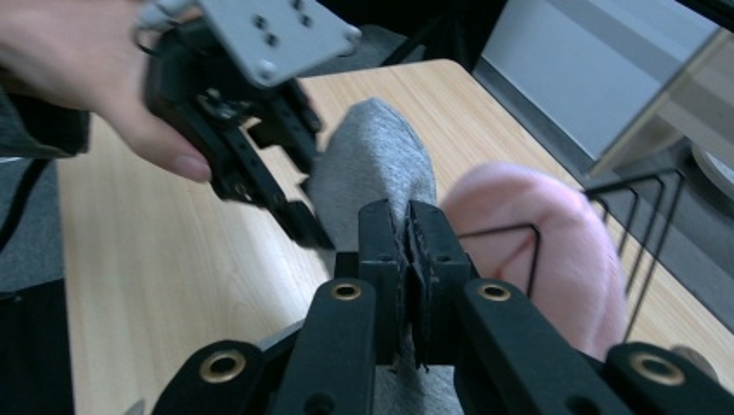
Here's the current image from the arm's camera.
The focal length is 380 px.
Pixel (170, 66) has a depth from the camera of 16.7 centimeters.
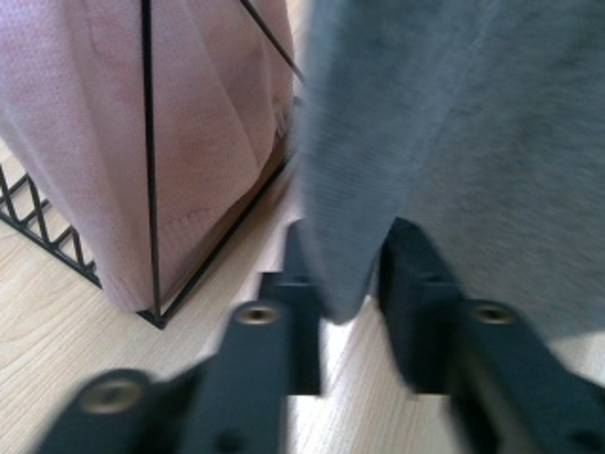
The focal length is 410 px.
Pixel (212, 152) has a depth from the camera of 20.7 centimeters.
